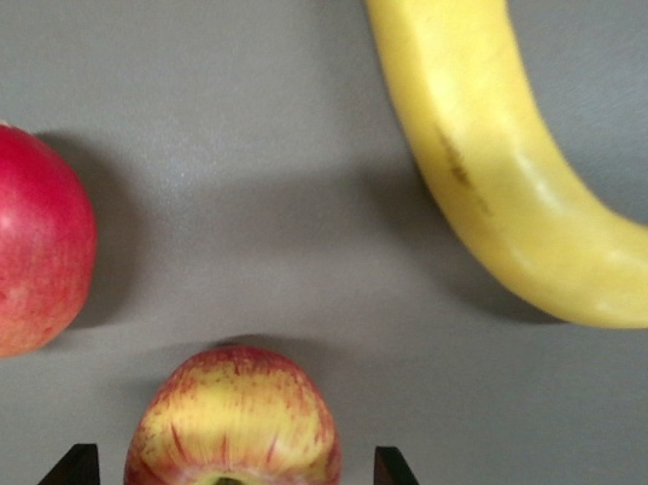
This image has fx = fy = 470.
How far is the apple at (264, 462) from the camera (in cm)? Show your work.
Actual span ≈ 6.7 cm
Endpoints: (127, 462), (340, 462)
Span in pixels = 340 − 127 = 213 px
Distance from the camera = focal length × actual span / span in pixels = 470 × 6.7 / 213 = 14.8 cm
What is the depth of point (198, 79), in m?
0.176
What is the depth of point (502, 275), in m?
0.160
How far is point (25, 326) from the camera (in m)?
0.139
